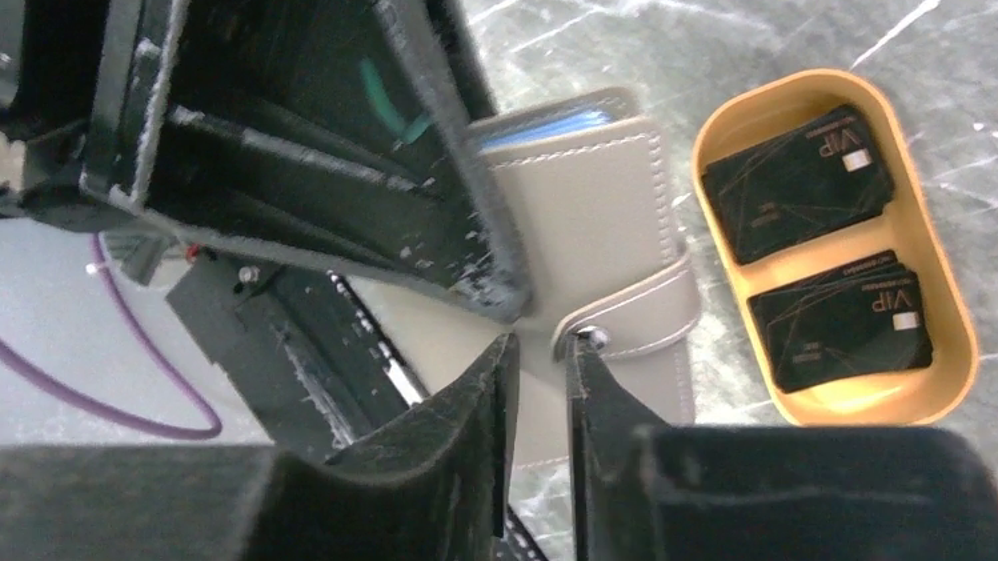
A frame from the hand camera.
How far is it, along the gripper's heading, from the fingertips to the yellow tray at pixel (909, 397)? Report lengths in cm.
About 7.1 cm, forward only.

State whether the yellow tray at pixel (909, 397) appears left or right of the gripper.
Right.

